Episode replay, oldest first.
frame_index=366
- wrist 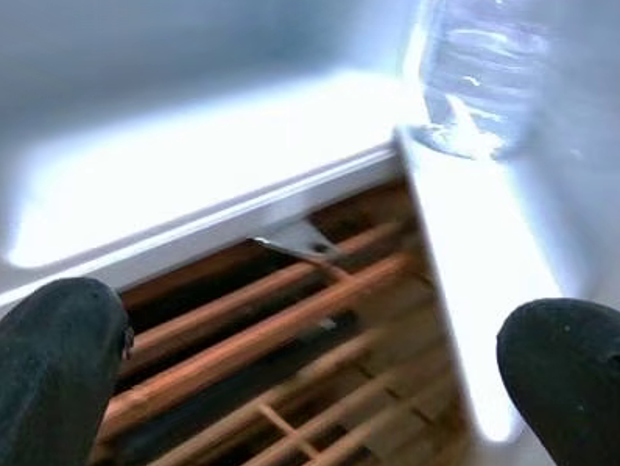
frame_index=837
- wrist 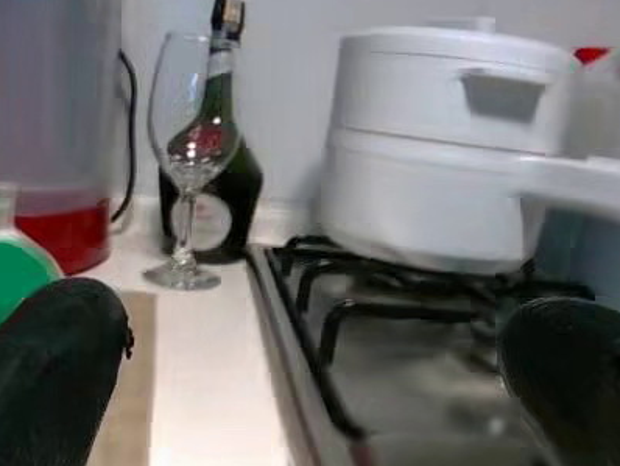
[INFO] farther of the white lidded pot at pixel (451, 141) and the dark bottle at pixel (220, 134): The dark bottle
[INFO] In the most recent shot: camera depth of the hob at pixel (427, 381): 349 millimeters
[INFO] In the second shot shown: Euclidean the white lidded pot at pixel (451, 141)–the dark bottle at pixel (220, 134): 199 millimeters
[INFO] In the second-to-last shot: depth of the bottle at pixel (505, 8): 318 millimeters
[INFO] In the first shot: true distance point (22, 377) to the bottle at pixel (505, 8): 309 millimeters
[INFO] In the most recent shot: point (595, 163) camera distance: 443 millimeters
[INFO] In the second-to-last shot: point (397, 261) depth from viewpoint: 407 millimeters
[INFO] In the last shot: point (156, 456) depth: 261 millimeters
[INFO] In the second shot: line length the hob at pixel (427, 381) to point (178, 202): 306 millimeters
